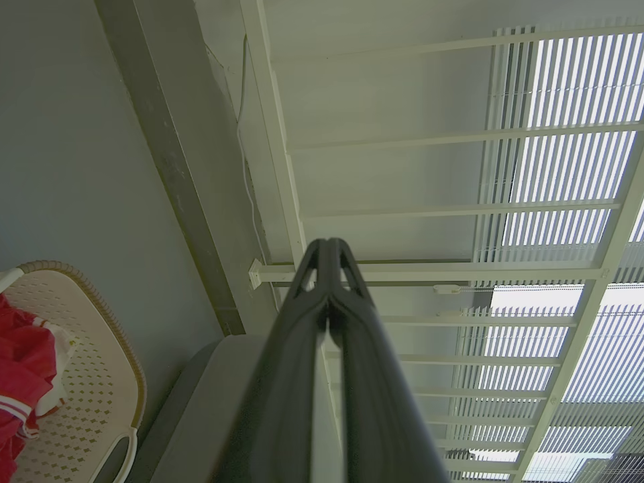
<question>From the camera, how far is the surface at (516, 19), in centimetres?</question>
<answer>74.7 cm</answer>
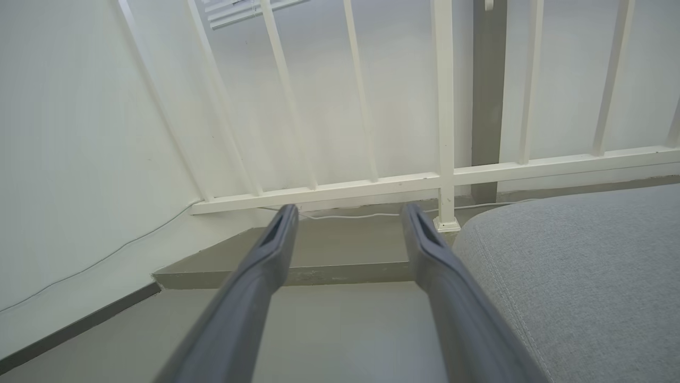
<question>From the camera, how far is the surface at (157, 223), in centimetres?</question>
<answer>84.7 cm</answer>
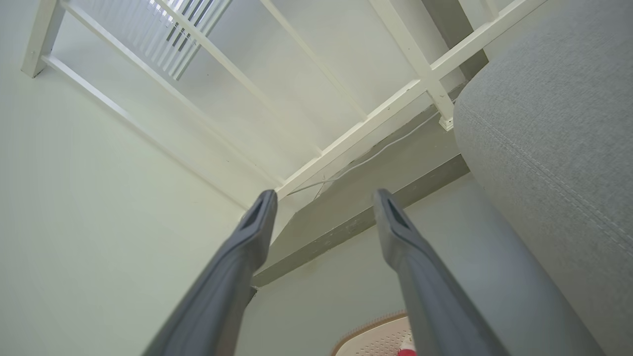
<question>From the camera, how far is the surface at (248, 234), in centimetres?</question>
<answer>8.3 cm</answer>
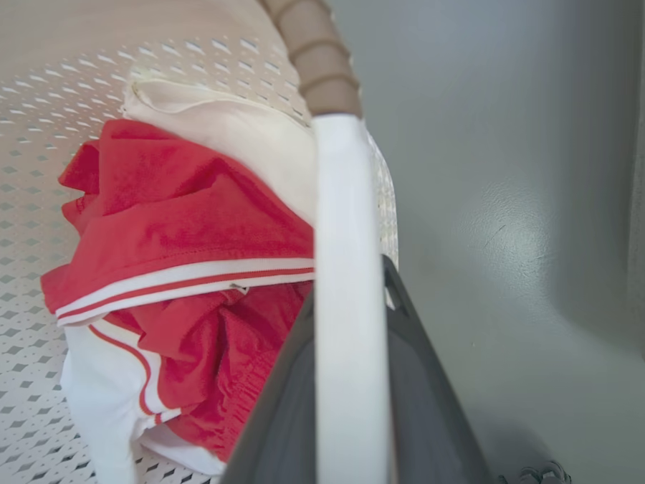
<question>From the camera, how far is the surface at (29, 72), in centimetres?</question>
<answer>15.2 cm</answer>
